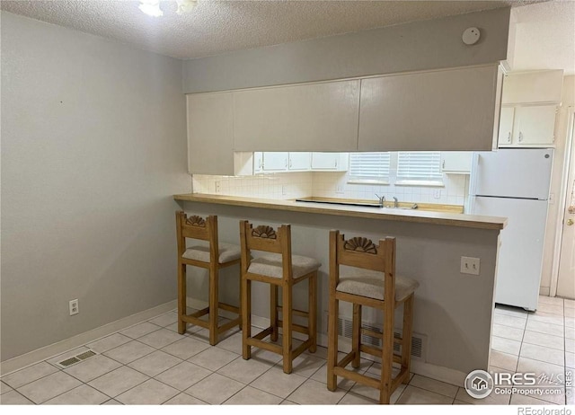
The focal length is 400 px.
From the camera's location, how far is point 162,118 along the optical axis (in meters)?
3.65

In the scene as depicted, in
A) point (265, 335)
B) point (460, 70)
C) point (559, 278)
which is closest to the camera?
point (460, 70)

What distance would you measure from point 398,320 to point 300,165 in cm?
239

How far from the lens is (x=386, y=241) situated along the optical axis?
2.21 m

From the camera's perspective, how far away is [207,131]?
3.78 m

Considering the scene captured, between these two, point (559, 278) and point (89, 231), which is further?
point (559, 278)

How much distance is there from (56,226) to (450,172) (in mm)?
4025

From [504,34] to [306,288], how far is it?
87.2 inches

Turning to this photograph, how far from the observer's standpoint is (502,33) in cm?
239

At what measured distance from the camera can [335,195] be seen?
5.70 meters

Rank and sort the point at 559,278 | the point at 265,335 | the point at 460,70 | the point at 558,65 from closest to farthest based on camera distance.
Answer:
the point at 460,70
the point at 265,335
the point at 558,65
the point at 559,278

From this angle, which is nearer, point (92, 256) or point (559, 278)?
point (92, 256)

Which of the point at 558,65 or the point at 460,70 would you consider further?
the point at 558,65

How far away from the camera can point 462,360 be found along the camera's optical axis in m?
2.63

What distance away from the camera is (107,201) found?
327 centimetres

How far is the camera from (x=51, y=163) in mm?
2883

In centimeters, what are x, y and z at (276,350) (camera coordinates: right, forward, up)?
(-8, 279, -100)

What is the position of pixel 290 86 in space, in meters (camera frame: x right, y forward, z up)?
(0.03, 3.26, 0.99)

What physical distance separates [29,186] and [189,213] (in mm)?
1409

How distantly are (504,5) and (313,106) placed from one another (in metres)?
1.41

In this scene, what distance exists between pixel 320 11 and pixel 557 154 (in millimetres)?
3269

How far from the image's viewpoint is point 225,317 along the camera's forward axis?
12.3 ft

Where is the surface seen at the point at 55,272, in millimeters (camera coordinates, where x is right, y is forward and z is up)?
(-1729, 2969, -485)
